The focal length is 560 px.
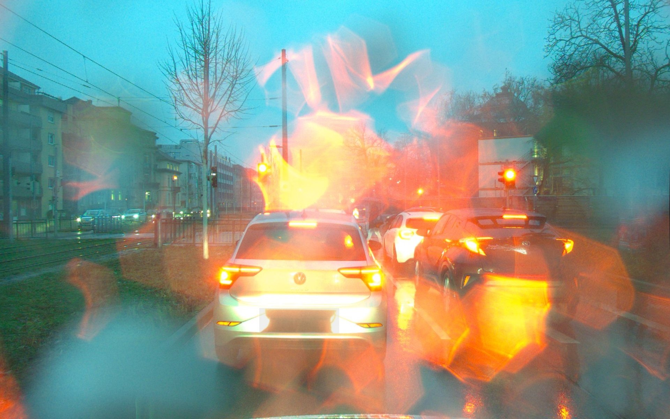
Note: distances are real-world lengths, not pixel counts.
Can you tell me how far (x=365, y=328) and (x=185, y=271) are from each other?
8184 millimetres

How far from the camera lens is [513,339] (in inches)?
282

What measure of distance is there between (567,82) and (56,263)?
14.3 meters

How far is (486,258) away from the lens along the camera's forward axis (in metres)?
7.39

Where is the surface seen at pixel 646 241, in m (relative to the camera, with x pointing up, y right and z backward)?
(-0.84, 7.63, -14.08)

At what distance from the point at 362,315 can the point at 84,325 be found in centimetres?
359

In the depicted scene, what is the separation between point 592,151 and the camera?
1452cm

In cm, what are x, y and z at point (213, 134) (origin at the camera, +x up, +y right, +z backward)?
(175, -324, -1437)

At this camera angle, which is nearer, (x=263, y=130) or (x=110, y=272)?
(x=110, y=272)

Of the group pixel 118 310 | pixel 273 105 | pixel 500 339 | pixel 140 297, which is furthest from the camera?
pixel 273 105

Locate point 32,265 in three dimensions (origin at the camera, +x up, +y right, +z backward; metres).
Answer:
(-1.51, -8.13, -14.91)

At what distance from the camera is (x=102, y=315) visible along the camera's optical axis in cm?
734

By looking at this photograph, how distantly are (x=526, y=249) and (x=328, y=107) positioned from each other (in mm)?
25263

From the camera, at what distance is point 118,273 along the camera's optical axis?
39.4 ft

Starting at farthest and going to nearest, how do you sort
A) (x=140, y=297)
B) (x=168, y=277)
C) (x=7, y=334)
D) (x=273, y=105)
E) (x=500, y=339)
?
(x=273, y=105) > (x=168, y=277) > (x=140, y=297) > (x=500, y=339) > (x=7, y=334)

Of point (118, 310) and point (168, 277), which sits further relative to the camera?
point (168, 277)

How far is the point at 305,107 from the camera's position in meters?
31.5

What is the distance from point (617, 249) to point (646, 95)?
3790mm

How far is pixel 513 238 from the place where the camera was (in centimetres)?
733

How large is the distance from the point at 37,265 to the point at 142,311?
9.29 meters

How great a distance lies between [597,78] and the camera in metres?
14.3

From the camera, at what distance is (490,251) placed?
24.2 feet

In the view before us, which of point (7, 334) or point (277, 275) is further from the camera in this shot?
point (7, 334)
